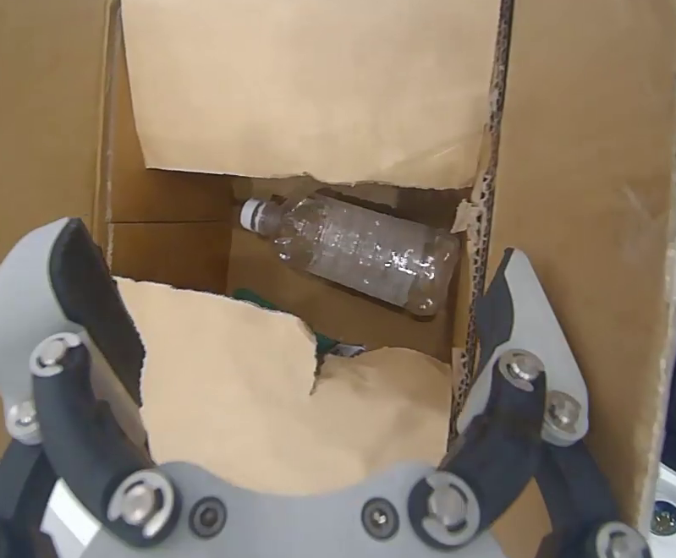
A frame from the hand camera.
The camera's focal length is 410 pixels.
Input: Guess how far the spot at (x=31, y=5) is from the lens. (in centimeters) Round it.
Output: It's 18 cm away.
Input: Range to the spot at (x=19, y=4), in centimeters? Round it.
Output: Maybe 17 cm.
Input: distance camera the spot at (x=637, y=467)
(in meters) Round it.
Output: The spot at (x=637, y=467) sits about 0.08 m away.
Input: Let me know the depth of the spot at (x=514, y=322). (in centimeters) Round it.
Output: It's 10 cm away.
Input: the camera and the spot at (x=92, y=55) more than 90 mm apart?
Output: Yes
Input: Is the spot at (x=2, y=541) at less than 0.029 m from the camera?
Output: No
